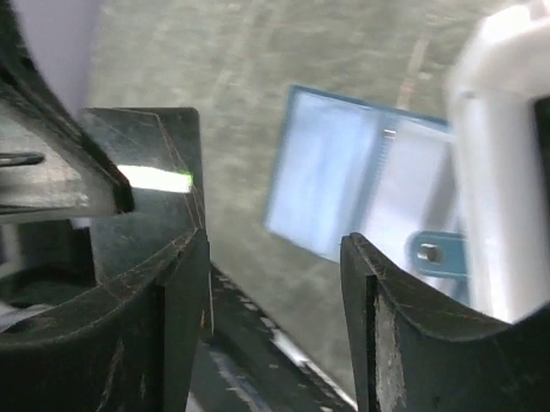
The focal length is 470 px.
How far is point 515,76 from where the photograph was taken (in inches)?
7.02

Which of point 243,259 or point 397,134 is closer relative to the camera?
point 397,134

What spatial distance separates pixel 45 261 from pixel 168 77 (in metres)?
0.211

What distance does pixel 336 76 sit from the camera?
0.301 metres

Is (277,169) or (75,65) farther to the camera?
(75,65)

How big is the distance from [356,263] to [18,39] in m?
0.179

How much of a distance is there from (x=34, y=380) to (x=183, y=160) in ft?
0.400

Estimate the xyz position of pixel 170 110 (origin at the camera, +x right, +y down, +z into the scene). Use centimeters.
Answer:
(-3.7, -3.4, 16.6)

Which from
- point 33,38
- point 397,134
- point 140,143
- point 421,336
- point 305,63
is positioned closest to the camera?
point 421,336

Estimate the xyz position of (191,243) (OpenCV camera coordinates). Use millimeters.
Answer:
(-24, 11, 135)

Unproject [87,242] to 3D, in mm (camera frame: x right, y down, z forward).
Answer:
(-175, 33, 442)

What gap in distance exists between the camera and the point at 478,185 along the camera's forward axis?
18.7 cm

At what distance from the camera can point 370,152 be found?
271 millimetres

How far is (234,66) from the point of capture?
38.6 cm

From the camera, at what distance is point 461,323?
7.1 cm

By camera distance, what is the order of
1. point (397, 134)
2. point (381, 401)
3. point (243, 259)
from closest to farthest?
point (381, 401) < point (397, 134) < point (243, 259)

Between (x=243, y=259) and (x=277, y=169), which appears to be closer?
(x=277, y=169)

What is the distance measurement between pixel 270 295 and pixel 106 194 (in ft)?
0.645

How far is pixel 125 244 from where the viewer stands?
0.182 m

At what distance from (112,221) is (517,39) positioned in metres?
0.157

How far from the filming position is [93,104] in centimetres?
62.6

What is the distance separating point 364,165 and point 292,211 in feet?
0.195

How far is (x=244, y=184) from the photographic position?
37.4 centimetres
